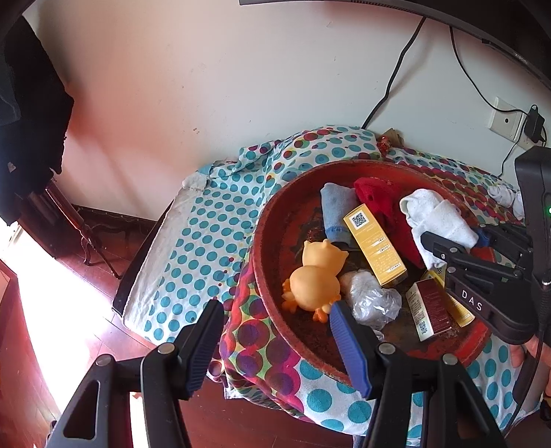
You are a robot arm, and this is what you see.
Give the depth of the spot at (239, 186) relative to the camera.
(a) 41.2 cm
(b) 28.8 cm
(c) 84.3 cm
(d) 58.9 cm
(d)
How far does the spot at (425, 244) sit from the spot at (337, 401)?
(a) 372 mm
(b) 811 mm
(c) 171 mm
(c)
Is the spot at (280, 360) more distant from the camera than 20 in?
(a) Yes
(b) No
(b)
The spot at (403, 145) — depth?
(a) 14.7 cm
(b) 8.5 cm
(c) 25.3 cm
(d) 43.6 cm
(d)
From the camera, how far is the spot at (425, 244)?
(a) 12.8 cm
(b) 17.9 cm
(b)
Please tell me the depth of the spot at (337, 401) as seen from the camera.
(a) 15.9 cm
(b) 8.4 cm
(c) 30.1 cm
(a)
